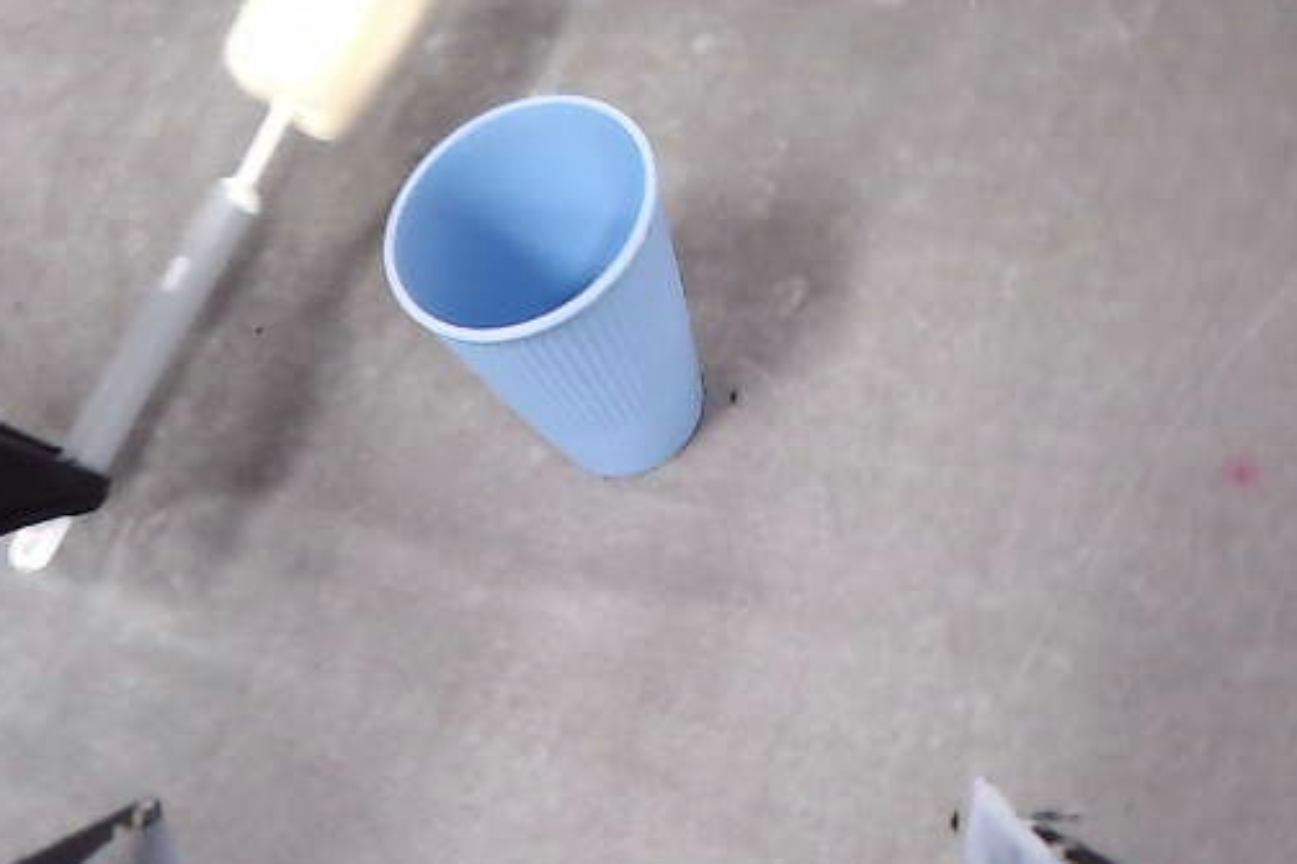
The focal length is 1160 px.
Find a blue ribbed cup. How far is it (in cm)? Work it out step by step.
Location: (529, 251)
Endpoints: (495, 109), (576, 463)
Apparent span = √((576 - 495)² + (463 - 109)²) = 363 px
True span ≈ 11.3 cm
Depth = focal length × true span / apparent span = 1160 × 11.3 / 363 = 36.1 cm
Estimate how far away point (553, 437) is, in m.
0.384
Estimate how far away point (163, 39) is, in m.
0.587
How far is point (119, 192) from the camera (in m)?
0.556
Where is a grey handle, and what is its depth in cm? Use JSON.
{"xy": [168, 313], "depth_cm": 48.7}
